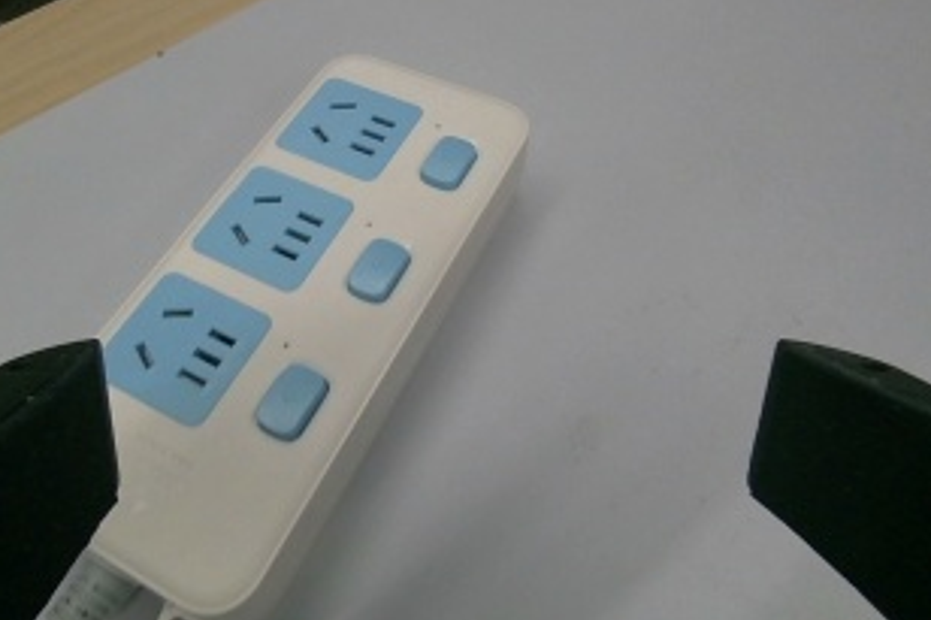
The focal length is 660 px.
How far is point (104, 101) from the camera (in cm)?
25.1
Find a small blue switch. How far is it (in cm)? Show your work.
Location: (297, 391)
Edges: (270, 434), (313, 369)
Apparent span = √((313 − 270)² + (434 − 369)²) = 78 px
Physical span ≈ 1.9 cm
Distance from the camera = focal length × physical span ÷ apparent span = 660 × 1.9 ÷ 78 = 16.1 cm
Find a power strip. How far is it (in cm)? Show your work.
Location: (264, 337)
Edges: (156, 267), (387, 404)
Apparent span = √((387 − 156)² + (404 − 267)²) = 269 px
Physical span ≈ 7.3 cm
Distance from the camera = focal length × physical span ÷ apparent span = 660 × 7.3 ÷ 269 = 17.9 cm
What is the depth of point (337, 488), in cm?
16.1
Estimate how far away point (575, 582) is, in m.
0.16
